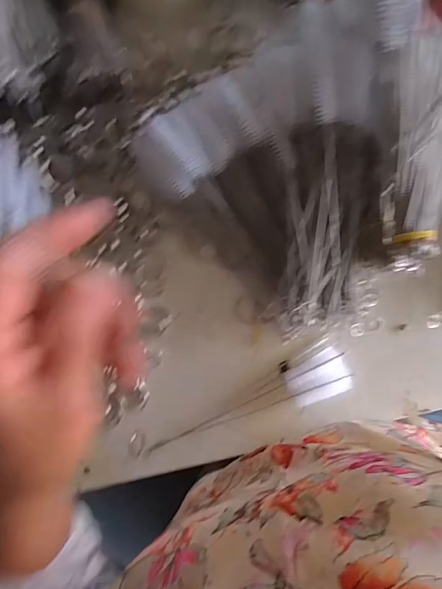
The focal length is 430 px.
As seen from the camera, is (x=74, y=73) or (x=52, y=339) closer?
(x=52, y=339)

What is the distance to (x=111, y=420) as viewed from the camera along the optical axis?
1.282 ft

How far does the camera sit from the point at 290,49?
0.361 m

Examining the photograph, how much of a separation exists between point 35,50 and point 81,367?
313 millimetres

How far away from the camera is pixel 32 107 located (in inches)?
16.01

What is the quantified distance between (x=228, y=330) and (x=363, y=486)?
20.4 centimetres

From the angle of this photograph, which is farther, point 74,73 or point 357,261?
point 74,73

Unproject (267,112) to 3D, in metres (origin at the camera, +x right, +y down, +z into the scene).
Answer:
(0.037, -0.129, 0.364)

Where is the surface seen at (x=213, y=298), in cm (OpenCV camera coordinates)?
(-0.5, 0.8, 39.9)

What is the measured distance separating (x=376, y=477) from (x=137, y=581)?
0.500ft

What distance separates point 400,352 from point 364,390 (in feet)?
0.153

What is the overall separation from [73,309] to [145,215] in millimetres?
237

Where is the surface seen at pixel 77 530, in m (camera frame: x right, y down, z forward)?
(-0.095, 0.155, 0.263)

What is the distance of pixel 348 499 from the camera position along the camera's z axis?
0.207m

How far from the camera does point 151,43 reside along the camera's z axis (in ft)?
1.448

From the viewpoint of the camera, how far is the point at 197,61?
0.423m

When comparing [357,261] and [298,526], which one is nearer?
[298,526]

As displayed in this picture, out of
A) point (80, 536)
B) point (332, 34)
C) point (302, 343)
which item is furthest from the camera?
point (302, 343)

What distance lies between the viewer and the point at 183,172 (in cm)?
38.3

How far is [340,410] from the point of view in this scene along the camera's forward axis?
0.372 meters

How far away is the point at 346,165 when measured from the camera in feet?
1.147

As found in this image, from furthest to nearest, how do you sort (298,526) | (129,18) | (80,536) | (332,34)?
(129,18), (332,34), (80,536), (298,526)

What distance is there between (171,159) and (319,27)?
0.454 ft
